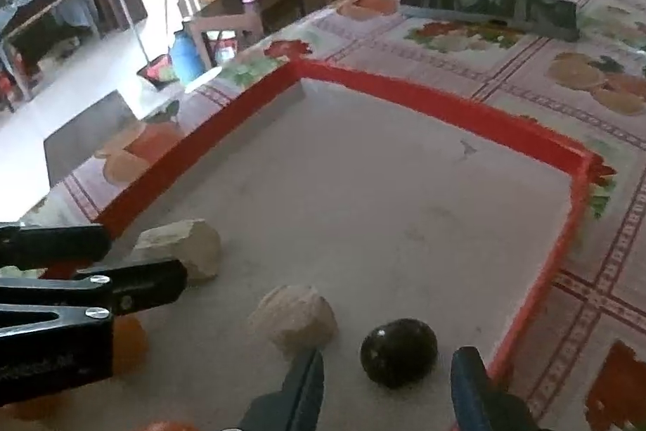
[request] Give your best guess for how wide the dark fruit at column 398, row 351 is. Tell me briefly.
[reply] 2.7 centimeters or so.
